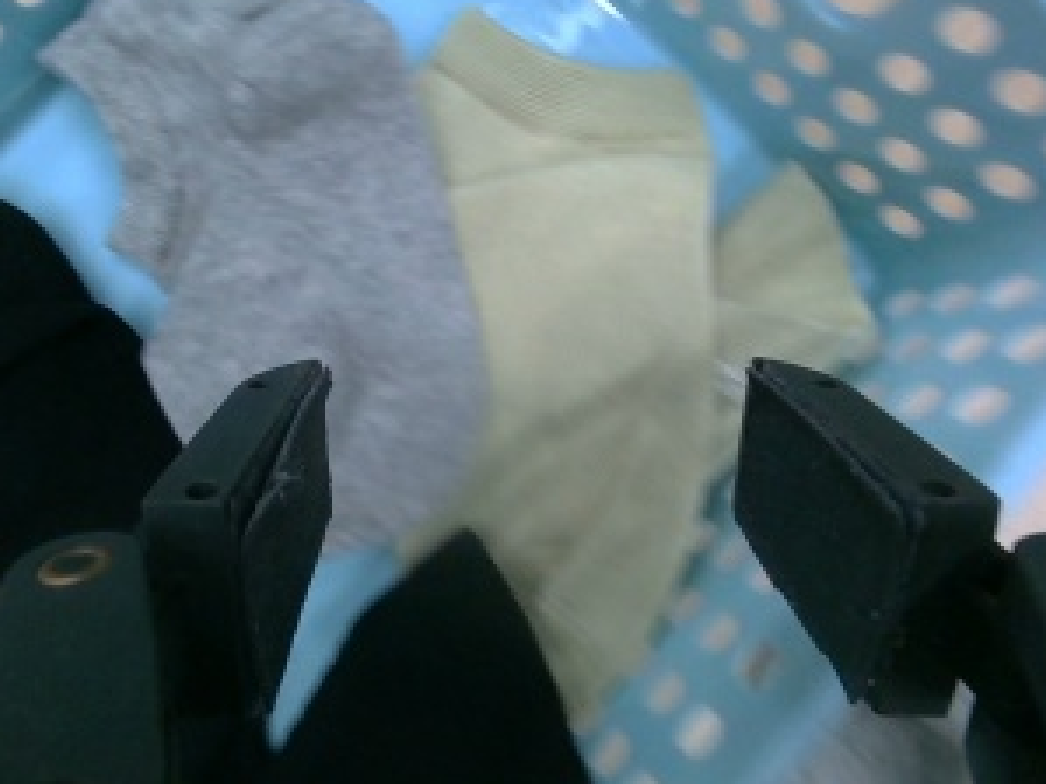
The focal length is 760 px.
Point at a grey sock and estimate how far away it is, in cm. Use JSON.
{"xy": [236, 64], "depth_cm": 16.7}
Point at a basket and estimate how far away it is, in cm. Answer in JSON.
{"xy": [984, 113], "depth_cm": 14.4}
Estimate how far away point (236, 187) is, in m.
0.176
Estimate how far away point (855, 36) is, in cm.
15.2
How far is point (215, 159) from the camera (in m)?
0.177
